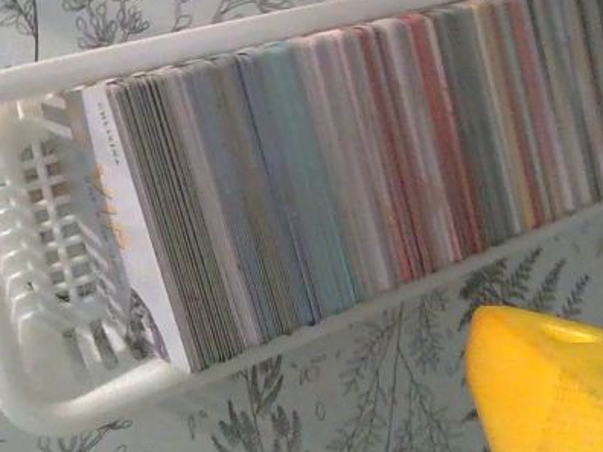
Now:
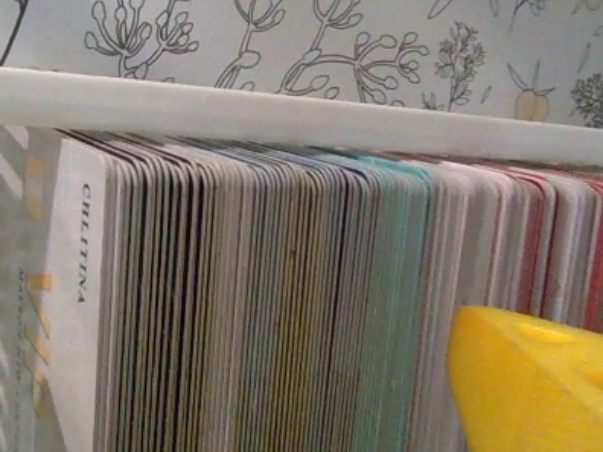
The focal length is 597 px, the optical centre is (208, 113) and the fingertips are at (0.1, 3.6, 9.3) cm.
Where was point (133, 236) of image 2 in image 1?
[129, 118]
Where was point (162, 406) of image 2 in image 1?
[177, 203]
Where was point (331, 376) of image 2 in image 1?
[268, 167]
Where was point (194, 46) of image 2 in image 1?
[146, 25]
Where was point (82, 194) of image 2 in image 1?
[99, 109]
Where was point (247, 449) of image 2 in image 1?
[234, 217]
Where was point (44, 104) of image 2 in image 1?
[63, 76]
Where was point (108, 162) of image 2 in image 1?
[105, 87]
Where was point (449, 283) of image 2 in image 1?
[322, 99]
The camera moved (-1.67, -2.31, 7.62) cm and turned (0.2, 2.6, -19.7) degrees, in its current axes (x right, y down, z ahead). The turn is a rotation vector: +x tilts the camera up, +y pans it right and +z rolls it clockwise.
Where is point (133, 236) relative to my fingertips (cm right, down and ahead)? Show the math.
Match in image 1: (129, 118)
Lens distortion: small
With the camera's turn undone = (129, 118) rotated by (-0.2, -2.6, 19.7) degrees = (104, 88)
Shift in y = 88 - 236 = -148 px
Pixels from centre = 88 - 113 = -25 px
Depth = (focal length × move down - pixels from centre × move ahead) / shift = (597 × (-2.31) - (-25) × 7.62) / (-148) = (-1379.07 - (-190.5)) / (-148) = -1188.57 / (-148) = 8.0 cm
Right of the camera = (x - centre x) × depth / focal length = (133 - 208) × 8.0 / 597 = -1.0 cm
Down from the camera = (y - centre y) × depth / focal length = (236 - 113) × 8.0 / 597 = 1.6 cm
From the fingertips = (right, down, depth) - fingertips = (-1.0, 1.6, 8.0) - (0.1, 3.6, 9.3) = (-1.1, -2.0, -1.3) cm
Between the fingers? no
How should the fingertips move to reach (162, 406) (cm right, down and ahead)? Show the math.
Match in image 1: (177, 203)
Lens distortion: small
With the camera's turn undone = (177, 203) rotated by (-0.2, -2.6, 19.7) degrees = (121, 185)
Shift in y = 185 - 406 = -221 px
Pixels from centre = 185 - 113 = 72 px
Depth = (focal length × move down - pixels from centre × move ahead) / shift = (597 × (-2.31) - 72 × 7.62) / (-221) = (-1379.07 - 548.64) / (-221) = -1927.71 / (-221) = 8.7 cm
Right of the camera = (x - centre x) × depth / focal length = (162 - 208) × 8.7 / 597 = -0.7 cm
Down from the camera = (y - centre y) × depth / focal length = (406 - 113) × 8.7 / 597 = 4.3 cm
From the fingertips = (right, down, depth) - fingertips = (-0.7, 4.3, 8.7) - (0.1, 3.6, 9.3) = (-0.8, 0.7, -0.6) cm
Between the fingers? yes
